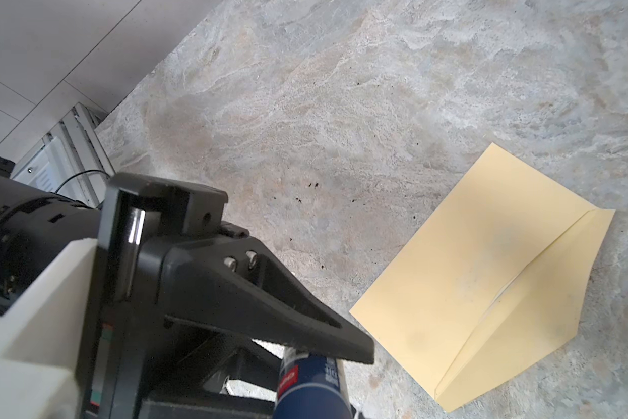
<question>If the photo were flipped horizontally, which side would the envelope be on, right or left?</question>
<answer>left</answer>
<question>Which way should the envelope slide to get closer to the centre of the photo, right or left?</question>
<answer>left</answer>
